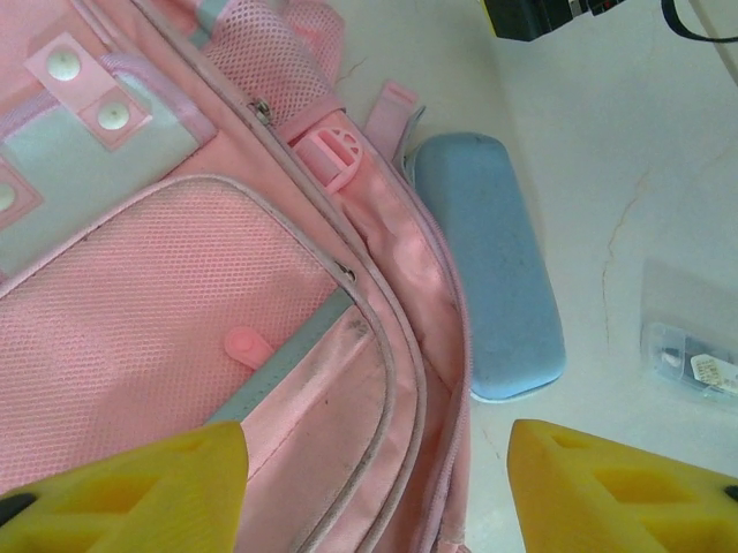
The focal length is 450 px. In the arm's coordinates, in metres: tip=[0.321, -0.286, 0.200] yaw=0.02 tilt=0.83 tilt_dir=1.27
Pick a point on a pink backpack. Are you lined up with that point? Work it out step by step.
Pink backpack: at (219, 254)
Spot straight below the gripper: (302, 431)
Gap right in the picture ≈ -0.038 m
Gap up in the picture ≈ 0.073 m
Picture right, in the arm's axes = (cos(yaw), sin(yaw)) = (cos(0.02), sin(0.02)) = (1.000, 0.020)
Picture up, in the arm's axes = (-sin(yaw), cos(yaw)) = (-0.020, 1.000)
Move = gap right * picture right + gap up * picture up = -0.038 * (1.000, 0.020) + 0.073 * (-0.020, 1.000) = (-0.039, 0.072) m
Goal = tip + move = (0.321, -0.286) + (-0.039, 0.072) = (0.282, -0.214) m
Length of the move = sqrt((-0.039)^2 + 0.072^2) = 0.082 m
Lined up (within 0.02 m)? 0.082 >= 0.02, so no
